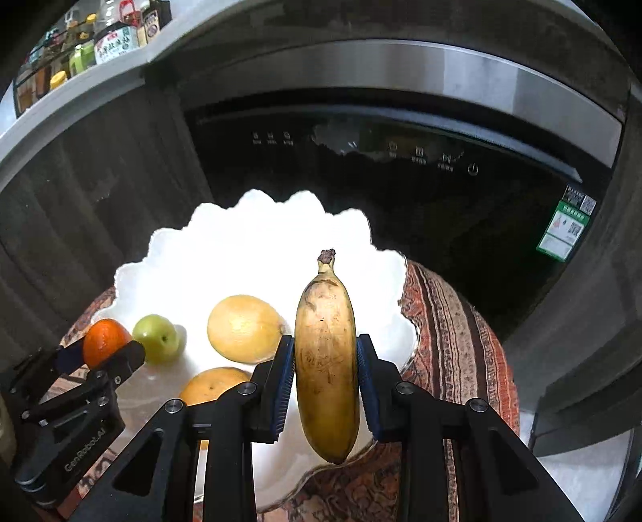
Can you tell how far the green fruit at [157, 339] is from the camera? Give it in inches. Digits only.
7.0
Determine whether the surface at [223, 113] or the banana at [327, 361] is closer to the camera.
banana at [327, 361]
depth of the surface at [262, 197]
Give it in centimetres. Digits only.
25.3
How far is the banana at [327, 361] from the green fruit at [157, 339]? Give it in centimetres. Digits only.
17.0
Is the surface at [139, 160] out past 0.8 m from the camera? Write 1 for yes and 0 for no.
0
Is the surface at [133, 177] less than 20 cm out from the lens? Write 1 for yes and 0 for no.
0
